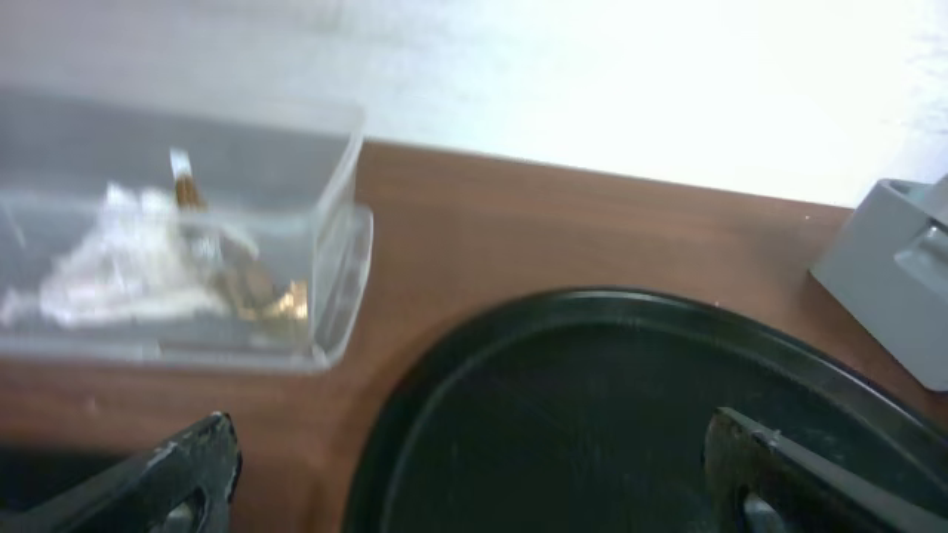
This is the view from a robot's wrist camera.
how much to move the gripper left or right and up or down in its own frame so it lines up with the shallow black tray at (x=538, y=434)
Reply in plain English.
You'd move 38 mm to the right and 135 mm down.
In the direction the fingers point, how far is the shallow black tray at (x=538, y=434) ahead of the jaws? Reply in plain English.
Around 135 mm to go.
